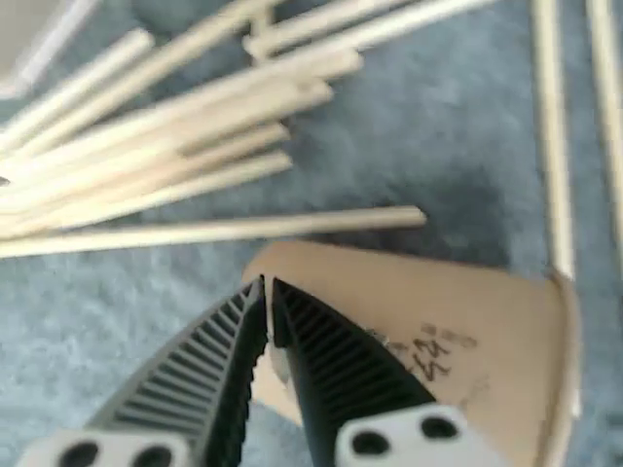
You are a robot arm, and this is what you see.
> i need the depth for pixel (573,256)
approximately 16 cm
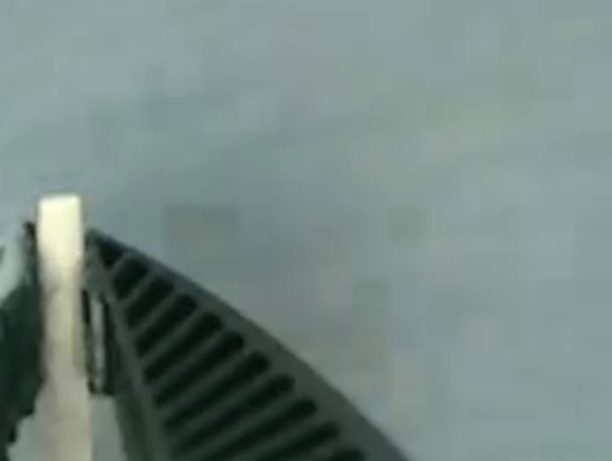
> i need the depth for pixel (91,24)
approximately 22 cm
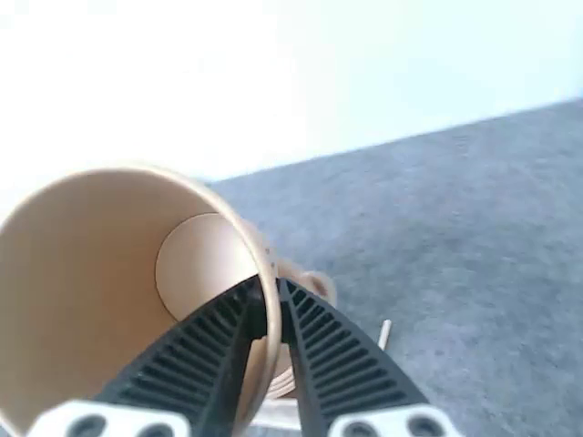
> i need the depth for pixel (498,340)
approximately 34 cm
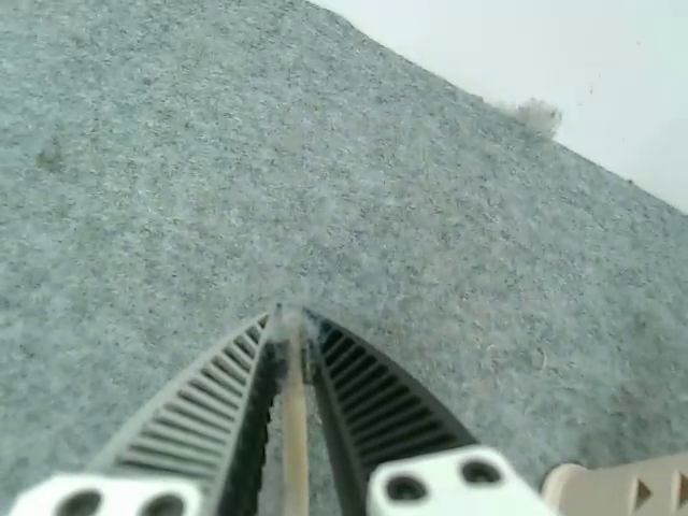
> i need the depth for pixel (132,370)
approximately 17 cm
